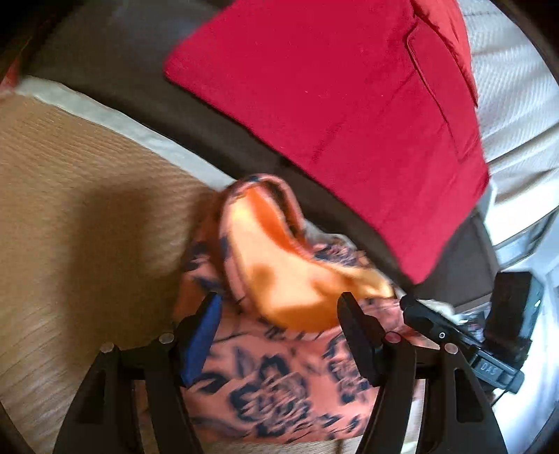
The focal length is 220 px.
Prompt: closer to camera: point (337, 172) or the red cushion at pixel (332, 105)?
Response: The red cushion at pixel (332, 105)

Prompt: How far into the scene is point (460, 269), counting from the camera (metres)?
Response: 0.756 metres

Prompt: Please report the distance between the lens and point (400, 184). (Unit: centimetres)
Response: 38.0 centimetres

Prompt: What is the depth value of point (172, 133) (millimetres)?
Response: 221 millimetres

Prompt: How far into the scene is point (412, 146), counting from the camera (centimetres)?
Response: 34.3 centimetres

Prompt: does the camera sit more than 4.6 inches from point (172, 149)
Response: Yes

